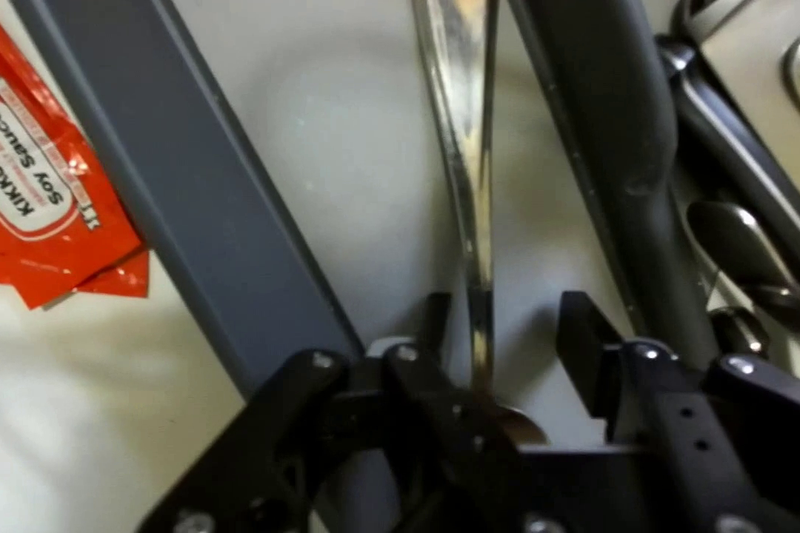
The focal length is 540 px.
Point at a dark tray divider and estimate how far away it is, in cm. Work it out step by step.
Position in the image: (609, 148)
Edges: (582, 193), (675, 158)
Span in pixels = sqrt((675 - 582)^2 + (193 - 158)^2) = 99 px
Actual span ≈ 2.9 cm
Depth = focal length * actual span / span in pixels = 540 * 2.9 / 99 = 15.8 cm
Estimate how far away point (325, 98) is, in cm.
15.3
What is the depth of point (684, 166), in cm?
15.7
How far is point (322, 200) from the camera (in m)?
0.161
